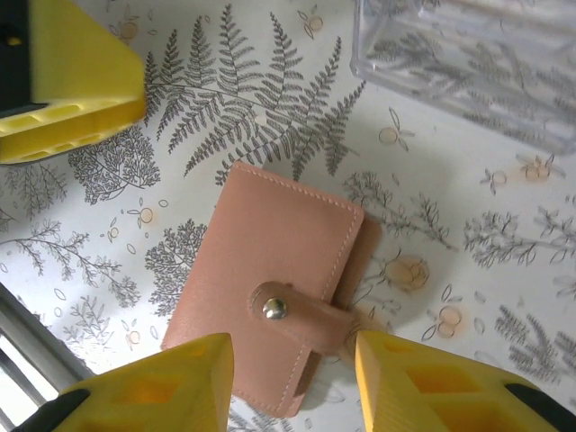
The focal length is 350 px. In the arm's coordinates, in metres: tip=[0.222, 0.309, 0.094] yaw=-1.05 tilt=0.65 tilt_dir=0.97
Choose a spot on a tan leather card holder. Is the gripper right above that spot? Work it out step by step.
Tan leather card holder: pixel (261, 261)
Spot straight below the gripper: (337, 317)
Error right in the image ≈ -0.034 m
Error up in the image ≈ 0.024 m
Image right, in the arm's axes = (cos(yaw), sin(yaw)) = (cos(-1.05), sin(-1.05)) = (0.498, -0.867)
Image up, in the arm's axes = (-sin(yaw), cos(yaw)) = (0.867, 0.498)
Move = error right × image right + error up × image up = -0.034 × (0.498, -0.867) + 0.024 × (0.867, 0.498) = (0.004, 0.041) m
Target = tip + move = (0.222, 0.309) + (0.004, 0.041) = (0.226, 0.350) m
Length of the move = √(0.004² + 0.041²) = 0.041 m
Lined up (within 0.02 m)? 0.041 ≥ 0.02, so no
